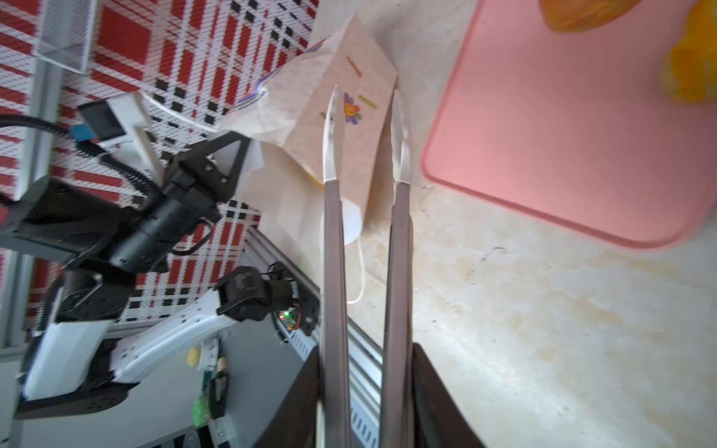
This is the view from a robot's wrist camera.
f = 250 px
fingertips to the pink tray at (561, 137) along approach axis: 21.0 centimetres
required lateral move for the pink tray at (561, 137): Right
